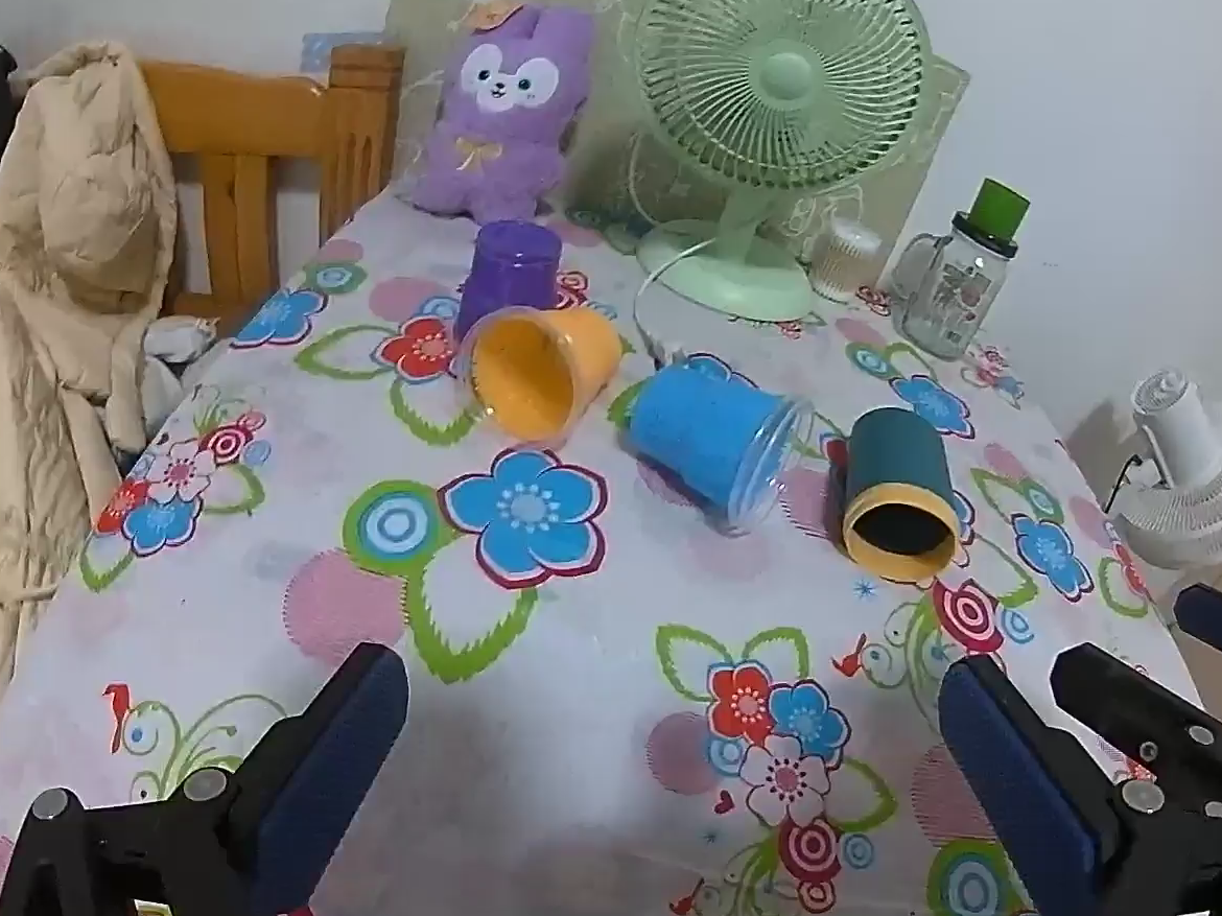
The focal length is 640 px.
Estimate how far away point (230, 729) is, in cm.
18.8
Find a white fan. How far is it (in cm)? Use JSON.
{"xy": [1215, 496], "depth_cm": 64.2}
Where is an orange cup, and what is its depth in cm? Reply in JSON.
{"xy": [536, 370], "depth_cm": 36.5}
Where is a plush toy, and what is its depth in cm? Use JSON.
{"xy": [518, 81], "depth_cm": 48.1}
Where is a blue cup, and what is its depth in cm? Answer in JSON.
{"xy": [715, 430], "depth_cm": 31.8}
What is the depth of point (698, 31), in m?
0.37
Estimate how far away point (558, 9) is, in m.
0.48
